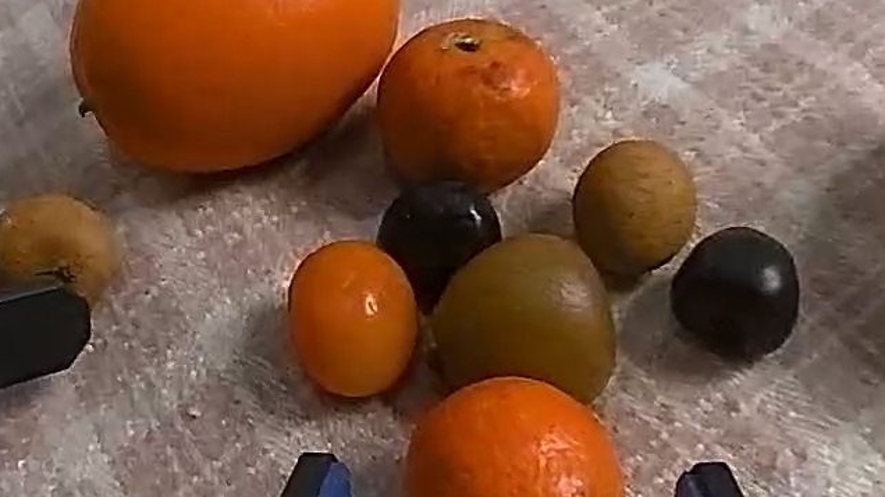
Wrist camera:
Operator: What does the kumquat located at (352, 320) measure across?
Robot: 1.0 inches
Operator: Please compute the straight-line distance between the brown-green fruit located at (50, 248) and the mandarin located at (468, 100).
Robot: 3.5 inches
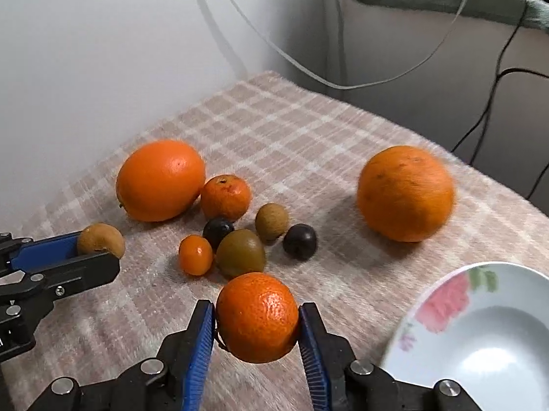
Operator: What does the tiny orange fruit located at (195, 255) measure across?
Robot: 0.9 inches
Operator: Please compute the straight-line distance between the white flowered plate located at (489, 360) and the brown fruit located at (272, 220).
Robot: 6.9 inches
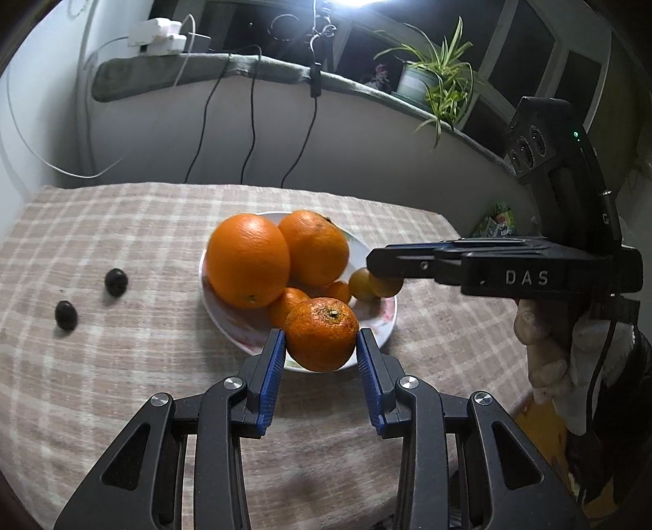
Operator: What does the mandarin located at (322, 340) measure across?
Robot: 1.3 inches
